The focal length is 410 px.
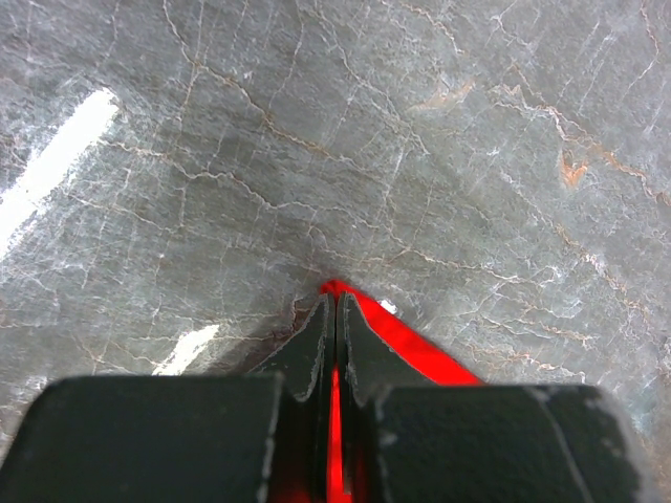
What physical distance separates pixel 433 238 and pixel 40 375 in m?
0.147

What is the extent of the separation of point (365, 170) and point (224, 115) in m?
0.051

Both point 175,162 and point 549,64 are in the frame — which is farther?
point 549,64

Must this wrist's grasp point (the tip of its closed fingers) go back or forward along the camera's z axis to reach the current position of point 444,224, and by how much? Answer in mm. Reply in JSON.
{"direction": "forward", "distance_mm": 19}

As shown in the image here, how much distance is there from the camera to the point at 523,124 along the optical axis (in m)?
0.165

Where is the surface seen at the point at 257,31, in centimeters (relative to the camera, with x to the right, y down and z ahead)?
(-2.5, -6.5, 11.9)

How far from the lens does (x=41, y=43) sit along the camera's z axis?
10.3 centimetres

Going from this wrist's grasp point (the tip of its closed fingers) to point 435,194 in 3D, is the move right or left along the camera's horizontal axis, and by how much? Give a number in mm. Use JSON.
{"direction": "right", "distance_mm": 39}

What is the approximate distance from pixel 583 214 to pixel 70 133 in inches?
8.25

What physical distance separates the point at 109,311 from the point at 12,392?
1.54 inches

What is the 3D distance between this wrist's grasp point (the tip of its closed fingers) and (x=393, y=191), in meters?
0.047

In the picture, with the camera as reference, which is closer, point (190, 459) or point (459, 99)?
point (190, 459)

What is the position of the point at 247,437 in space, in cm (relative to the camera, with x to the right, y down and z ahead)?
(-0.7, 1.4, 3.2)

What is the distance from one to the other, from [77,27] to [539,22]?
0.501ft

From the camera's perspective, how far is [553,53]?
0.159 m

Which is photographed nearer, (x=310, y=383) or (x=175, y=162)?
(x=310, y=383)

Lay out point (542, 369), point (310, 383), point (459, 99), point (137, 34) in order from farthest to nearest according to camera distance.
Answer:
point (542, 369), point (459, 99), point (137, 34), point (310, 383)

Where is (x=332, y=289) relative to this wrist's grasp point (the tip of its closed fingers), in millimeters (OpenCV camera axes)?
(-2, -5, 9)

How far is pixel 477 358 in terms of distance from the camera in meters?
0.204

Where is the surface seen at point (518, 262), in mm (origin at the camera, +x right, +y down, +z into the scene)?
(83, 4, 191)

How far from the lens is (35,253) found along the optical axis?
118mm

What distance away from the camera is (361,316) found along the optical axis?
0.117m

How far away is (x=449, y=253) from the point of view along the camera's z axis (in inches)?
6.85

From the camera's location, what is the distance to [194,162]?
0.412 feet

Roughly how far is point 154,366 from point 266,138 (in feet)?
0.288

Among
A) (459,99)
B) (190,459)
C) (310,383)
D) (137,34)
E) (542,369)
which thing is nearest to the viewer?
(190,459)

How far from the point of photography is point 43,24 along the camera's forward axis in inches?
4.00
